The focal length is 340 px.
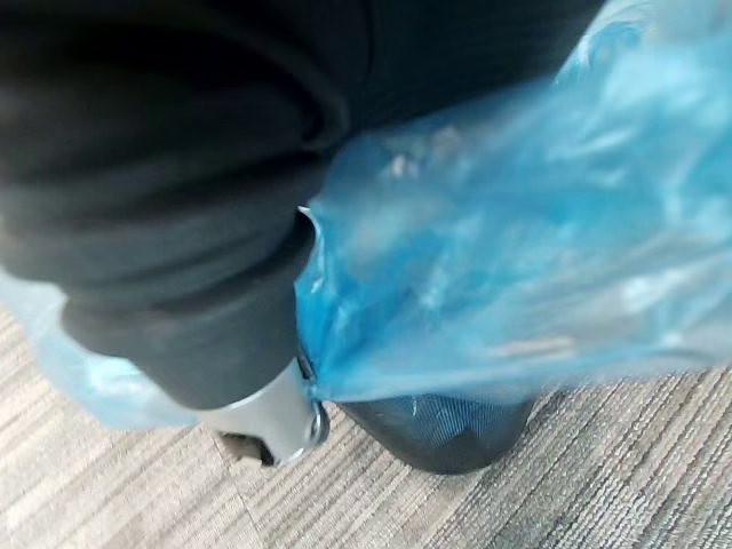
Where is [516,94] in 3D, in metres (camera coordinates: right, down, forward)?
(0.051, -0.061, 0.108)

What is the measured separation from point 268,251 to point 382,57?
0.163 ft

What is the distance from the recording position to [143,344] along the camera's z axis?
0.234 feet

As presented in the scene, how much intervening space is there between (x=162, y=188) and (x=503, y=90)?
0.095 meters

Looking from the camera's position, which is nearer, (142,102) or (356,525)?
(142,102)

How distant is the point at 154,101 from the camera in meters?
0.085

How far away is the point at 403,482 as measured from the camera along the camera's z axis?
31.5cm

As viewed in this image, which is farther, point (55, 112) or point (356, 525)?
point (356, 525)

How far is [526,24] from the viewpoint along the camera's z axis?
0.071m

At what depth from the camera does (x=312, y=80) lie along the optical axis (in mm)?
67

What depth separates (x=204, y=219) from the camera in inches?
2.29

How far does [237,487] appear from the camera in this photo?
1.169 ft

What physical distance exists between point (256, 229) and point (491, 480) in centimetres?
32.3

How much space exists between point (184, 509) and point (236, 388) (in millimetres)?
371

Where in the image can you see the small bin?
(440, 430)

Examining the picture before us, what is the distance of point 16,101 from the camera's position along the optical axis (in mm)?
79

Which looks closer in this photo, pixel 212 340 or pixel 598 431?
pixel 212 340

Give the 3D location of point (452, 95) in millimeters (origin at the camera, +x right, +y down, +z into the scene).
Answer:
(24, -47, 83)
